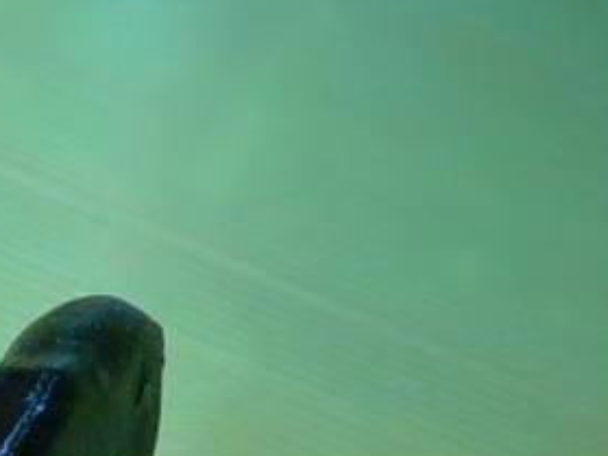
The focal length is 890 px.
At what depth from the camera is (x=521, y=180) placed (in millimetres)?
204

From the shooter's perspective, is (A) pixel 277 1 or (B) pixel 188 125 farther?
(A) pixel 277 1

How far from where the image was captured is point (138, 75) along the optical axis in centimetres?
20.5

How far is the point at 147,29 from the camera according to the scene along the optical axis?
21.5 cm

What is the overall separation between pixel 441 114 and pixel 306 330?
0.074 meters

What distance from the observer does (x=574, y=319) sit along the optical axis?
0.179 meters

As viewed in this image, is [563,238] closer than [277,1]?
Yes

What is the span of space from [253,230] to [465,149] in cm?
5.8

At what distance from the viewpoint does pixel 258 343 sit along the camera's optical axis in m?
0.164

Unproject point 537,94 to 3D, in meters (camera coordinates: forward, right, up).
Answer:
(0.225, 0.060, 0.034)

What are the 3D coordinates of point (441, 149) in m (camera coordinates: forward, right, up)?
(0.206, 0.032, 0.018)

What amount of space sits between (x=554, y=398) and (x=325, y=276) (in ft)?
0.168

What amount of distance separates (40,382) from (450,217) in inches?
5.12

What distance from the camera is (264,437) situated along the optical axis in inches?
6.00

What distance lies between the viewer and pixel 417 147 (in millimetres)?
205

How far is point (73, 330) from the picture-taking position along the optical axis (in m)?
0.086

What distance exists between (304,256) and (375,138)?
0.132ft

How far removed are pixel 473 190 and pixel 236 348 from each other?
7.0 cm

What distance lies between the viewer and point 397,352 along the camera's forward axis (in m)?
0.167

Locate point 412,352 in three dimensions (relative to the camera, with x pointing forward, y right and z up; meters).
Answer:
(0.168, 0.021, -0.024)

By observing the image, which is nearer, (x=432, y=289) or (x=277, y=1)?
(x=432, y=289)
